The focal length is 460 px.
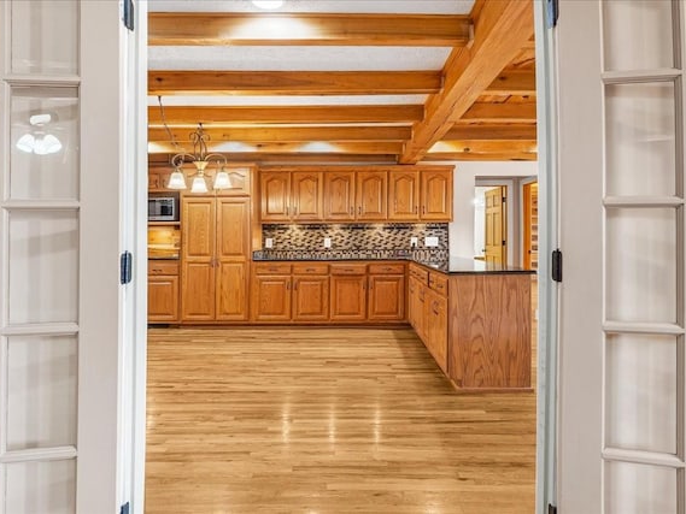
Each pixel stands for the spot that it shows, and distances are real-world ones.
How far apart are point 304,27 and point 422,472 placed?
8.59ft

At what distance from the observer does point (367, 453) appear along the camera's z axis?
8.59ft

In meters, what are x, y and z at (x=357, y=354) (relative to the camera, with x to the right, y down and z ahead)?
(0.16, 1.05, 4.99)

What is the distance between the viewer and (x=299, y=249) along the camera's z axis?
7.22 meters

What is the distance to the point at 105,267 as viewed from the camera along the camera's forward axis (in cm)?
135

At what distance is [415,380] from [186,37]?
3101 mm

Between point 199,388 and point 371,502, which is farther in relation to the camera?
point 199,388

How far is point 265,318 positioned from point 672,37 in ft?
18.7

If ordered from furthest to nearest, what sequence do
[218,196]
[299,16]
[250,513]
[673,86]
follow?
[218,196] > [299,16] > [250,513] > [673,86]

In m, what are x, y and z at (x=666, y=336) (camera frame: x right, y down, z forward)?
(0.90, 0.22, 1.28)

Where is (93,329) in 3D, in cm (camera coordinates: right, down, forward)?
(-72, 21, 135)

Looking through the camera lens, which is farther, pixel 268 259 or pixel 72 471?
pixel 268 259

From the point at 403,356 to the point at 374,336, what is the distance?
1083 mm

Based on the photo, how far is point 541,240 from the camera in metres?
1.43

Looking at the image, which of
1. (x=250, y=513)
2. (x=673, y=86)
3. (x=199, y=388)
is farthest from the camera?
(x=199, y=388)

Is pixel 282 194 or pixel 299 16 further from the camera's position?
pixel 282 194

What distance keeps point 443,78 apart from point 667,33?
101 inches

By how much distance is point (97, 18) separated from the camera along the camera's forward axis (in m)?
1.34

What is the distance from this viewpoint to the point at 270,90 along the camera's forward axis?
3.80 meters

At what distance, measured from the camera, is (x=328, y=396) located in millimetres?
3591

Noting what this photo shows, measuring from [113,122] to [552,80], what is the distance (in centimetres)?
130

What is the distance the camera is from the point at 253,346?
543 cm

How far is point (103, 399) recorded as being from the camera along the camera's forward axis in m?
1.35
